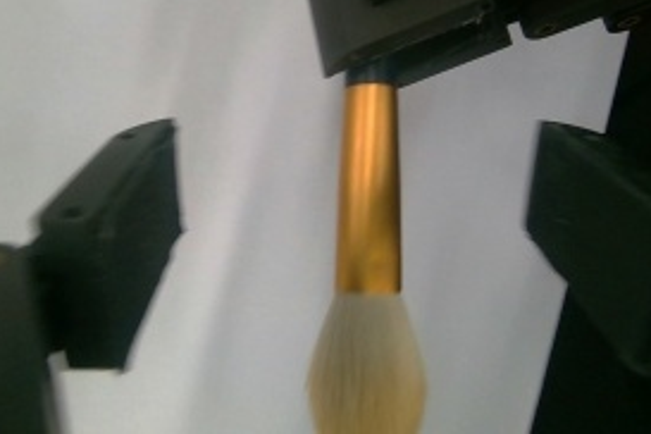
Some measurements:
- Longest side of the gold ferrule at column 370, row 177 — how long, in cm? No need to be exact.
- approximately 5 centimeters
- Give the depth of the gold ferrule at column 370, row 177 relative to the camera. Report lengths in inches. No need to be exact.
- approximately 5 inches
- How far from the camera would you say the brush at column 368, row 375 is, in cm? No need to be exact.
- approximately 11 centimeters
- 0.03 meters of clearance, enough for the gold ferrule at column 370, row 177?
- yes
